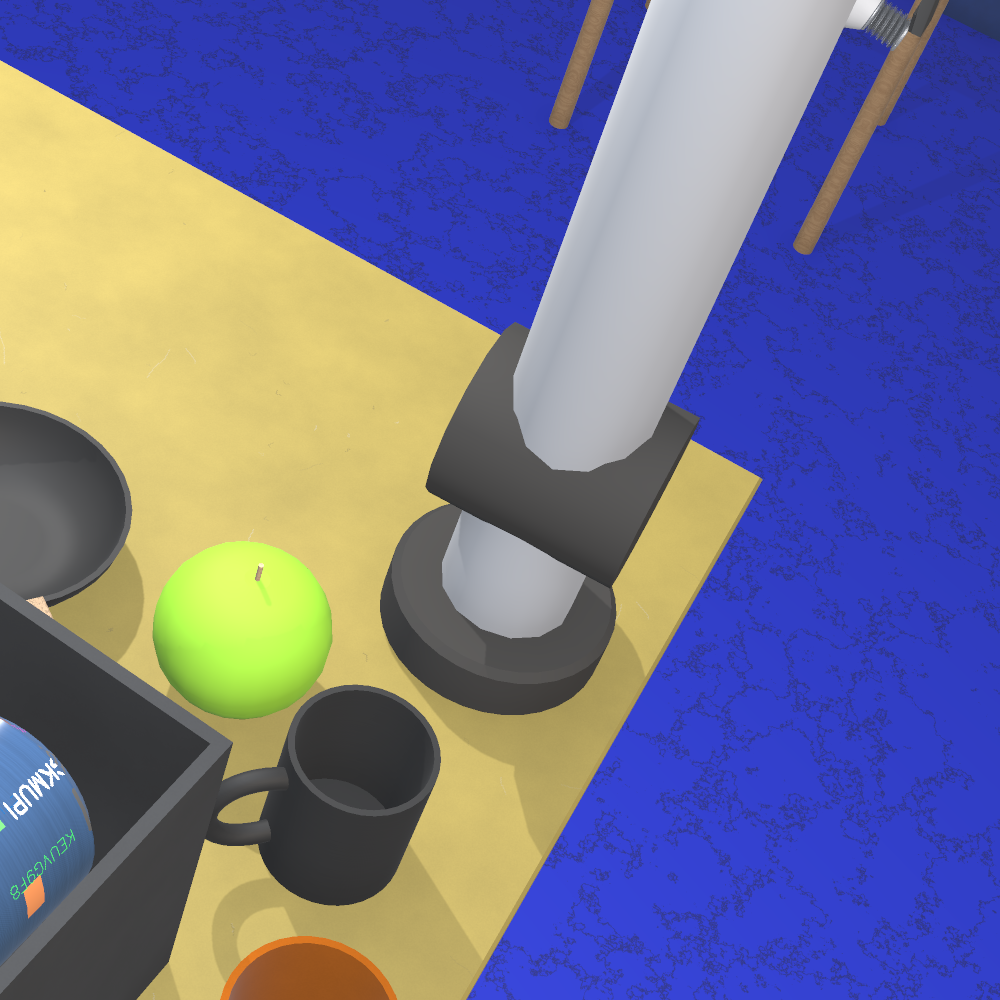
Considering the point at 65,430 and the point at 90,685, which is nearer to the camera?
the point at 90,685

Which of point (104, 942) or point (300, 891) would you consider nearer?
point (104, 942)

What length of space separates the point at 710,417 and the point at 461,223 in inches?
16.33

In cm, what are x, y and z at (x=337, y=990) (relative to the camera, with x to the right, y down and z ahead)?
(-6.3, 19.1, 74.4)

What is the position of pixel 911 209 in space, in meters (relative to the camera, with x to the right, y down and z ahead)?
(0.591, -0.417, 2.740)

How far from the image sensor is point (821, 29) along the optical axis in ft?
2.190

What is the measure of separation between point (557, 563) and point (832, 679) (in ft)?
4.101

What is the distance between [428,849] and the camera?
0.895 metres

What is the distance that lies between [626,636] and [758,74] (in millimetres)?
406

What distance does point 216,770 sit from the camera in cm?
70.3

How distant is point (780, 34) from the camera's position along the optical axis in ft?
2.177

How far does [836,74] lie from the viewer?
2.926 m

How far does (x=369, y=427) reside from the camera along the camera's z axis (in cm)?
106.6

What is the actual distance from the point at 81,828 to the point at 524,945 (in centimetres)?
112.8

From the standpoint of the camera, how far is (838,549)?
223.7cm

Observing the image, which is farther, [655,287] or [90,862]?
[655,287]

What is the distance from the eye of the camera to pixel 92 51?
8.122 feet
